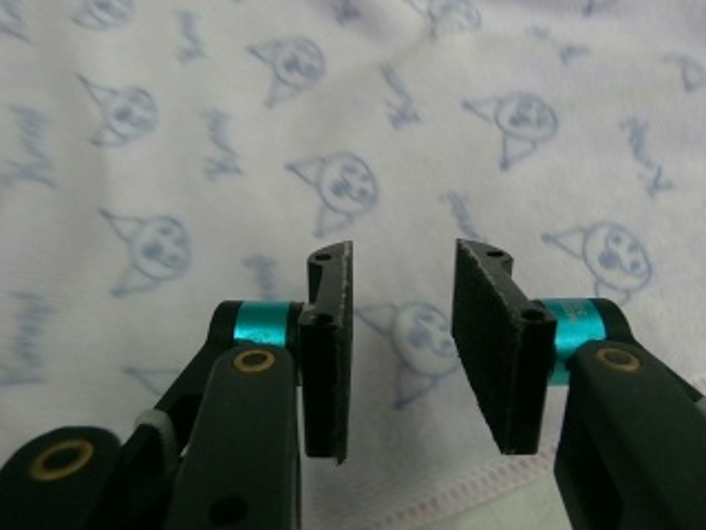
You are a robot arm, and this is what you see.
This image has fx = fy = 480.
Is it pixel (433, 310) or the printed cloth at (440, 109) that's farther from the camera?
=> It would be the printed cloth at (440, 109).
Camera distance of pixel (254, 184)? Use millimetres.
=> Approximately 149mm.
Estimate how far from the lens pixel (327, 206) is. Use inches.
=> Around 5.7in.
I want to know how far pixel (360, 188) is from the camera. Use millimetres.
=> 148mm.
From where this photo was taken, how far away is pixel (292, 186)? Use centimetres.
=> Looks like 14.9cm.
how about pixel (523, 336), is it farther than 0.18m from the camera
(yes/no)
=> no
